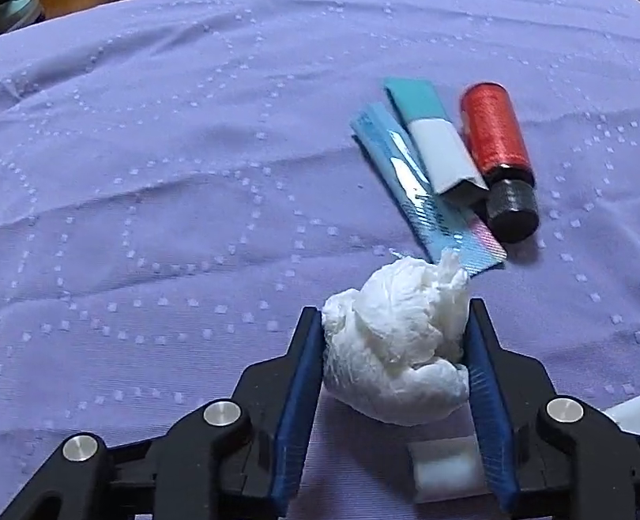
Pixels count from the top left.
how far between the crumpled white tissue at (397, 350) and the red bottle at (500, 160)
A: 1.6 in
B: 4.0 in
C: 2.5 in
D: 1.0 in
B

Tell me the distance from the camera to the red bottle at (500, 160).
A: 2.0 in
B: 3.6 in
C: 1.1 in
D: 6.6 in
D

Who is nearer to the camera, the crumpled white tissue at (397, 350) or the purple-covered worktop at (69, 183)?
A: the crumpled white tissue
B: the purple-covered worktop
A

Need depth of the spot at pixel (319, 369) from the camera.
A: 4.2 in
B: 6.8 in
C: 11.2 in
D: 2.5 in
A

Find the depth of the spot at pixel (327, 473).
A: 10.0 in
B: 5.0 in
B

am i right that the spot at pixel (196, 387) is further from camera than the spot at pixel (7, 140)
A: Yes
B: No
B

